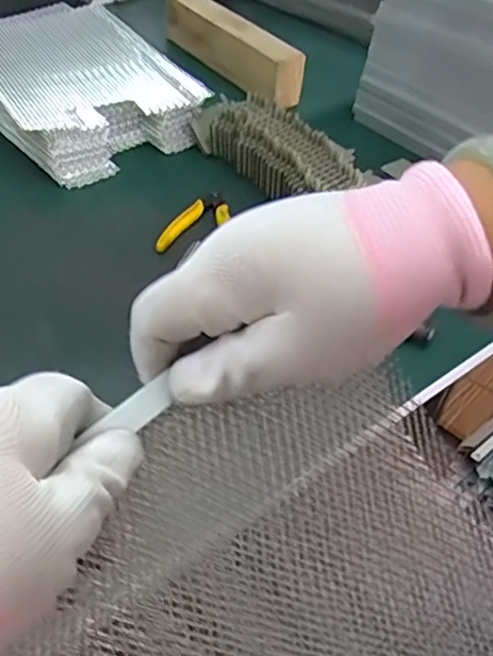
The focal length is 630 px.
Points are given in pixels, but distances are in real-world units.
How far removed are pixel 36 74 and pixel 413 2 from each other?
1.430 ft

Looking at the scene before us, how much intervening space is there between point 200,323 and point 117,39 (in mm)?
725

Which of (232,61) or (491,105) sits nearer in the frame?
(491,105)

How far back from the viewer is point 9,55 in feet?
2.54

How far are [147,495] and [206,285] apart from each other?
170 millimetres

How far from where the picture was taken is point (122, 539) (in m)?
0.33

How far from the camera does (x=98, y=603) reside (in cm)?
31.3

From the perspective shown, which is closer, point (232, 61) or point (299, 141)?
point (299, 141)

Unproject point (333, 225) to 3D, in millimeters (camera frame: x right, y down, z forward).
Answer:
(30, -35, 220)

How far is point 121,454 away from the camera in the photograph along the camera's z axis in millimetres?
216

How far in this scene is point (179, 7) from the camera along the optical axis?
37.47 inches

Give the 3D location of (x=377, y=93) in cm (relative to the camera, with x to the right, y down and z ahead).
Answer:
(16.1, -28.9, 80.0)

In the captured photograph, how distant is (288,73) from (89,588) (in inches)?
27.59

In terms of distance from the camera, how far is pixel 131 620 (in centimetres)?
31.7

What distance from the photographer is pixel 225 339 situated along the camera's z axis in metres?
0.23

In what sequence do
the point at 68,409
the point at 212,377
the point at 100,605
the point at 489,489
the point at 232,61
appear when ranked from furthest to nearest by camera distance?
the point at 232,61 > the point at 489,489 > the point at 100,605 > the point at 212,377 > the point at 68,409

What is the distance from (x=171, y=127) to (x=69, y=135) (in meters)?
0.13

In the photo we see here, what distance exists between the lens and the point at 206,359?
23.4cm

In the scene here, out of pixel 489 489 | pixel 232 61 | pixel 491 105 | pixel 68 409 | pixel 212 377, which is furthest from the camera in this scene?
pixel 232 61

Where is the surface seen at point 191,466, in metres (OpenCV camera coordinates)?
(-0.032, 0.079, 0.355)

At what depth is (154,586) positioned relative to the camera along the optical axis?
0.33 meters

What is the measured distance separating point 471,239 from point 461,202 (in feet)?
0.04

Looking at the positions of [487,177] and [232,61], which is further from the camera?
[232,61]
